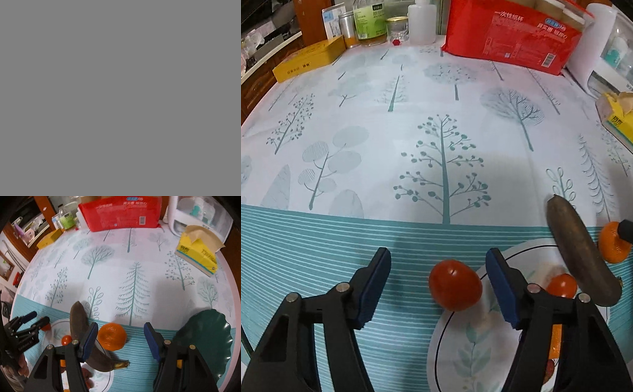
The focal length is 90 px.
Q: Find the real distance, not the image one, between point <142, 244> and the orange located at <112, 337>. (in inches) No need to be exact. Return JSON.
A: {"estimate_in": 10}
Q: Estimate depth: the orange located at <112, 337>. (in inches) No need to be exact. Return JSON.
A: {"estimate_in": 5}
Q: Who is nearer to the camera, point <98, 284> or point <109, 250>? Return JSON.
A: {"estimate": "point <98, 284>"}
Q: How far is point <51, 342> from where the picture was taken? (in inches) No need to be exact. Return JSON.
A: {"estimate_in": 6}
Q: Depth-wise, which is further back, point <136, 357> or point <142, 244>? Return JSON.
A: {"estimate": "point <142, 244>"}
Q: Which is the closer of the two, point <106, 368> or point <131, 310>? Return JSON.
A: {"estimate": "point <106, 368>"}
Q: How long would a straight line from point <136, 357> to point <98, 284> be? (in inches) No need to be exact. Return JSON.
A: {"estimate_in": 7}
